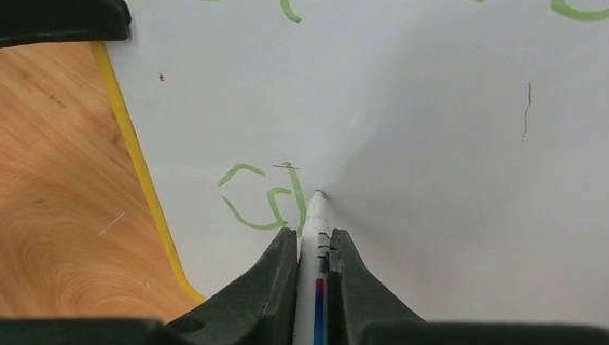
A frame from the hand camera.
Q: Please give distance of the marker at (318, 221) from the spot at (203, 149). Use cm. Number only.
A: 6.5
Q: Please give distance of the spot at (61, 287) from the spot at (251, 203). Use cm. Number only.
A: 18.5
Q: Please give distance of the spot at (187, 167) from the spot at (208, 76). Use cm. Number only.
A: 4.7
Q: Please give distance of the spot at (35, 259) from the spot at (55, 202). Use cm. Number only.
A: 4.2
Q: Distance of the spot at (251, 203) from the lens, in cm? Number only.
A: 20.6
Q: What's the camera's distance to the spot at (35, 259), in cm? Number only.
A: 32.6
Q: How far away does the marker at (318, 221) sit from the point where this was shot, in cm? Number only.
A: 15.7
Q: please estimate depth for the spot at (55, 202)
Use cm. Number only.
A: 34.1
